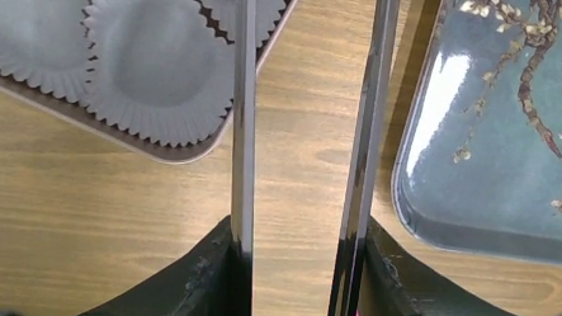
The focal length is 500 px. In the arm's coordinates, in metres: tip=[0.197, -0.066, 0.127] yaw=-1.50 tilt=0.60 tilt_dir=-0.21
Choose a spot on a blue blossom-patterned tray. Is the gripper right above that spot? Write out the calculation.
Blue blossom-patterned tray: at (515, 168)
Where the gripper would land: (258, 132)
Gap right in the picture ≈ 0.151 m
Gap up in the picture ≈ -0.030 m
Picture right, in the arm's axes = (cos(yaw), sin(yaw)) = (cos(-1.50), sin(-1.50)) = (0.071, -0.997)
Picture up, in the arm's axes = (-sin(yaw), cos(yaw)) = (0.997, 0.071)
Move = gap right × picture right + gap up × picture up = 0.151 × (0.071, -0.997) + (-0.030) × (0.997, 0.071) = (-0.019, -0.153) m
Target = tip + move = (0.197, -0.066) + (-0.019, -0.153) = (0.178, -0.219) m
Length of the move = √((-0.019)² + (-0.153)²) = 0.154 m
Lined up (within 0.02 m)? 0.154 ≥ 0.02, so no
